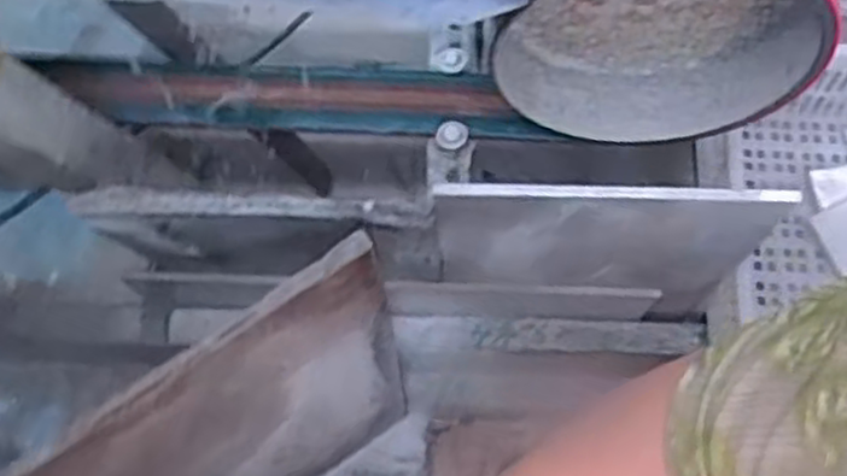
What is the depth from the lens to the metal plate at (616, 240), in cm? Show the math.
Edge pixels: (432, 191), (801, 200)
Actual size across the view ~ 37.3 cm
Size in the image = sqrt((801 - 432)**2 + (200 - 191)**2) = 369 px
Focal length ~ 880 px
Distance = focal length * actual size / size in the image = 880 * 37.3 / 369 = 89.0 cm
